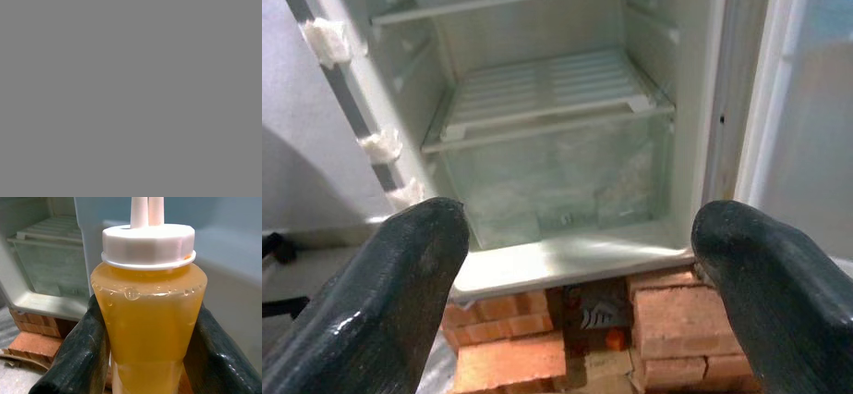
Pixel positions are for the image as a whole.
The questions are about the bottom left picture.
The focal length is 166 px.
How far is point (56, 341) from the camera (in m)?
0.69
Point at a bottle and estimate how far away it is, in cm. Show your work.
Pixel: (149, 315)
Edges: (95, 295), (203, 295)
Apparent size = 203 - 95 = 108 px
True size ≈ 4.1 cm
Distance from the camera = focal length * true size / apparent size = 166 * 4.1 / 108 = 6.3 cm
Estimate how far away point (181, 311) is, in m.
0.06
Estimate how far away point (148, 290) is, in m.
0.06
